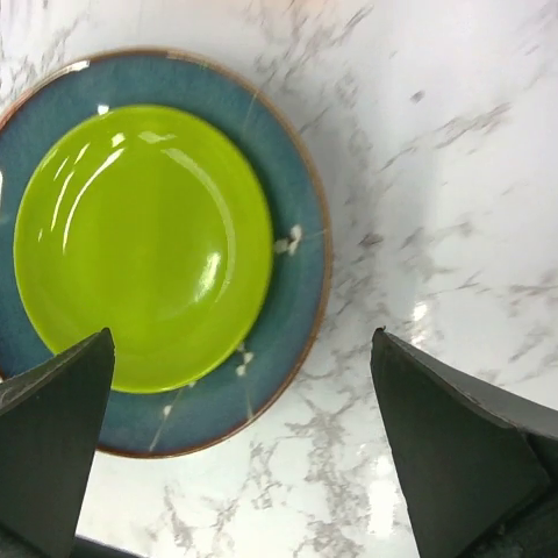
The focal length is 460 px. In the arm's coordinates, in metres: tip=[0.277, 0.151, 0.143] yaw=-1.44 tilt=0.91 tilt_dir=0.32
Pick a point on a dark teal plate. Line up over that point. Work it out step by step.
Dark teal plate: pixel (187, 419)
Spot straight below the gripper: (280, 325)
Error right in the picture ≈ -0.051 m
Error up in the picture ≈ -0.051 m
Picture right, in the arm's axes = (cos(yaw), sin(yaw)) = (cos(-1.44), sin(-1.44)) = (0.130, -0.991)
Picture up, in the arm's axes = (-sin(yaw), cos(yaw)) = (0.991, 0.130)
Move = error right * picture right + error up * picture up = -0.051 * (0.130, -0.991) + (-0.051) * (0.991, 0.130) = (-0.057, 0.044) m
Target = tip + move = (0.277, 0.151) + (-0.057, 0.044) = (0.220, 0.195) m
Distance to move = sqrt((-0.057)^2 + 0.044^2) = 0.072 m
Lined up to begin with (within 0.02 m)? 0.072 >= 0.02, so no
